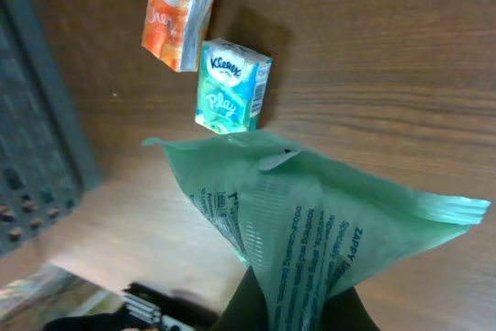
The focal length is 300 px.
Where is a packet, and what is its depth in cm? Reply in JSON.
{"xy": [177, 17], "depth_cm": 23.7}
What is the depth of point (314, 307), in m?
0.06
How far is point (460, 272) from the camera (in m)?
0.25
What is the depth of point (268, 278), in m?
0.07
